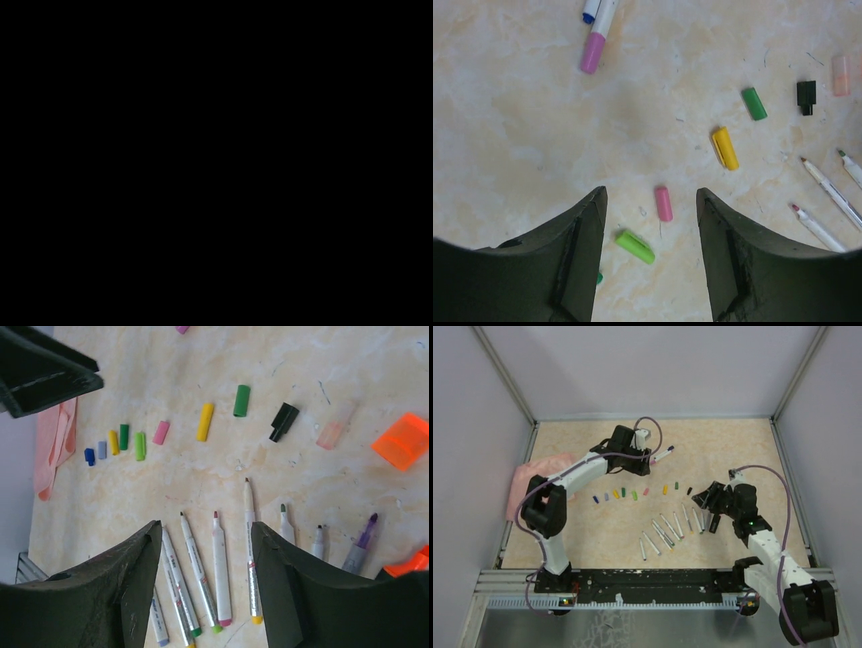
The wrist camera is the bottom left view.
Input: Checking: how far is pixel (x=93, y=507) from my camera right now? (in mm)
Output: 467 mm.
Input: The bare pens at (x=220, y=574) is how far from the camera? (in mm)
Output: 262 mm.
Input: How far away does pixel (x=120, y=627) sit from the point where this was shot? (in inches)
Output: 3.1 in.
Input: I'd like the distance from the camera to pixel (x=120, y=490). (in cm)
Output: 41.2 cm.
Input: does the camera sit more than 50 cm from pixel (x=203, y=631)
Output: No.
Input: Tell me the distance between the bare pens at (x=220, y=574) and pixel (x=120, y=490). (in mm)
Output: 231 mm.
